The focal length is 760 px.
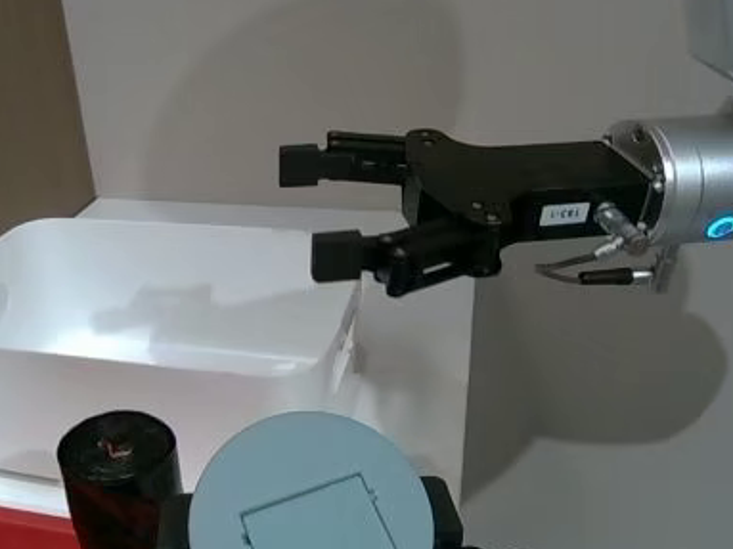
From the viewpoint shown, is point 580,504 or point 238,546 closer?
point 238,546

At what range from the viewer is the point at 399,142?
1.136ft

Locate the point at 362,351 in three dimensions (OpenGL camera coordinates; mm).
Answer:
(-5, -65, -650)

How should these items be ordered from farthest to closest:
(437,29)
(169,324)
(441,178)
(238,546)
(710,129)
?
(437,29), (169,324), (710,129), (441,178), (238,546)

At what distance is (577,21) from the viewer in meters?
0.81

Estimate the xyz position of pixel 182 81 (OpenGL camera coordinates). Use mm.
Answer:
(-219, 231, -878)

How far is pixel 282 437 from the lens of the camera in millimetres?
165

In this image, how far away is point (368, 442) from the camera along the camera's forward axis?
0.549ft

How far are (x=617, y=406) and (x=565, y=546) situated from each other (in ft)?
0.88

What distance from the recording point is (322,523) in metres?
0.16

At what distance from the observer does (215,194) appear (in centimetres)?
94.1

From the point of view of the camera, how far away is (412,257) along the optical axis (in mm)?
273

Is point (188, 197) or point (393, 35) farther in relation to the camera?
point (188, 197)

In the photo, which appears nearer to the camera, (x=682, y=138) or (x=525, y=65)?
(x=682, y=138)

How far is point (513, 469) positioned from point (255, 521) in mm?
1019

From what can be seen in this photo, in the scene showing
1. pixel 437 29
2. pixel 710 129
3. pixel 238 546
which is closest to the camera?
pixel 238 546

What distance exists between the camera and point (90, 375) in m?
0.43

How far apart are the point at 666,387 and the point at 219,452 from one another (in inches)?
38.06

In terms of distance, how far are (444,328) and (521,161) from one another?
0.37 meters

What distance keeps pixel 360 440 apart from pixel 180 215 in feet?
2.60

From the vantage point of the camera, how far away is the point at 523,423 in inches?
42.57

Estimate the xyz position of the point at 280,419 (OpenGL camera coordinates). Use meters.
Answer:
(-0.019, -0.032, -0.168)

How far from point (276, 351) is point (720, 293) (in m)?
0.59
